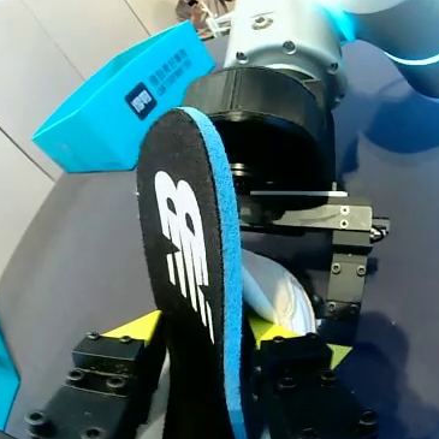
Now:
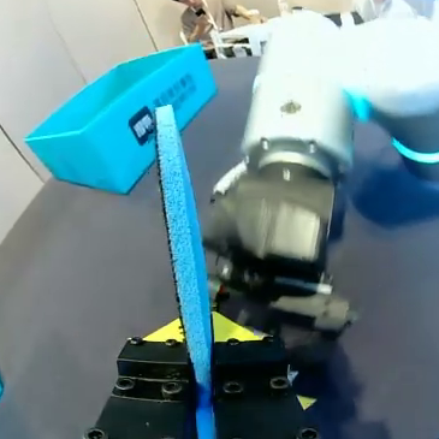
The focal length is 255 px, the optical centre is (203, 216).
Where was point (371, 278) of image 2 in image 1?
[398, 207]
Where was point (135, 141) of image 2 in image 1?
[135, 116]
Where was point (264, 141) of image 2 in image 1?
[240, 56]
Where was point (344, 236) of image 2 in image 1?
[360, 166]
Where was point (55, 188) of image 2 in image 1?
[66, 182]
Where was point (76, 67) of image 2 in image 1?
[78, 74]
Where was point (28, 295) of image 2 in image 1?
[43, 284]
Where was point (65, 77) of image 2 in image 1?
[69, 84]
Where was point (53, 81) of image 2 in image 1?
[58, 89]
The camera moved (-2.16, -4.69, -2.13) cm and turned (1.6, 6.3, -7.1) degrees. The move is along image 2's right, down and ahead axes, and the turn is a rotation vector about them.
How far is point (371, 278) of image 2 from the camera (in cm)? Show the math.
Match in image 1: (398, 207)
Lens distortion: too large to triangulate
Estimated depth ≈ 21.8 cm
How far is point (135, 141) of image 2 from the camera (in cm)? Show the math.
Match in image 1: (135, 116)
Lens distortion: too large to triangulate
Estimated depth ≈ 41.5 cm
